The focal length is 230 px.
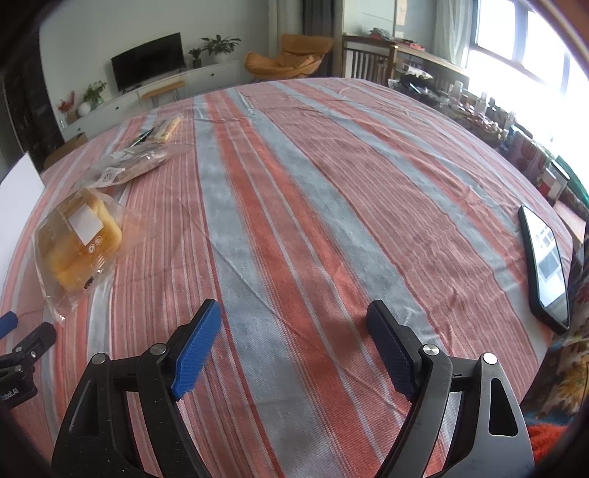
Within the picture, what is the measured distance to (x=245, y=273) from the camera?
0.452 feet

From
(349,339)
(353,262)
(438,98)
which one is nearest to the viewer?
(349,339)

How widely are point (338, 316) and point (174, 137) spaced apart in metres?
0.320

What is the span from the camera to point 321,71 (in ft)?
6.378

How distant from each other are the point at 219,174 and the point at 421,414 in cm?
22.6

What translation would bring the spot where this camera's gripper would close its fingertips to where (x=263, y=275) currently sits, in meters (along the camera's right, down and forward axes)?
(-0.018, -0.017, 0.007)

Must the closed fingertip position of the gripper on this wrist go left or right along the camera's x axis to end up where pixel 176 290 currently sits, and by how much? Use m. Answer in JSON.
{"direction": "left", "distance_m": 0.074}

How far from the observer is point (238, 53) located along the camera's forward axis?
1914mm

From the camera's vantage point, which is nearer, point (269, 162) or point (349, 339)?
point (349, 339)

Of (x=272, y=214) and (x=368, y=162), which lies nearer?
(x=272, y=214)

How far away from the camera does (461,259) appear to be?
0.139m

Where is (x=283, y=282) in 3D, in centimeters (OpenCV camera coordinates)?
(-0.4, 2.4, 13.4)

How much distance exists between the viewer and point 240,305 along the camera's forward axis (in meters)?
0.124

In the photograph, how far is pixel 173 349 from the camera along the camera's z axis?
70mm

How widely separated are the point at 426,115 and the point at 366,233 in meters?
0.398

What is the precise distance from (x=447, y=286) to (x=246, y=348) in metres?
0.133

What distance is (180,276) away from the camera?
136mm

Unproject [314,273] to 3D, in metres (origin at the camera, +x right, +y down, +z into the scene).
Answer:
(0.014, 0.019, 0.136)

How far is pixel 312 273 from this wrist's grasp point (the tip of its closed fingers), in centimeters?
2.2

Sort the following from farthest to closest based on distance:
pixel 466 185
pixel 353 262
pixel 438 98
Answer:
pixel 438 98 → pixel 466 185 → pixel 353 262

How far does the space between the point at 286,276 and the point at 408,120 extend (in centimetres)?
36.4

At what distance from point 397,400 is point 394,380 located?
3.3 cm

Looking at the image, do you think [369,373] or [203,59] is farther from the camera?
[203,59]

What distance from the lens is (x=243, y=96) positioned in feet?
1.293

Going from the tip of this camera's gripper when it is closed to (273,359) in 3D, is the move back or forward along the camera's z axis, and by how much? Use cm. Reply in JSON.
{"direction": "back", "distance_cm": 2.4}

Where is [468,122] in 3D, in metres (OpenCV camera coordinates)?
(0.519, -0.350, 0.440)

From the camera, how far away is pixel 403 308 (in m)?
0.119
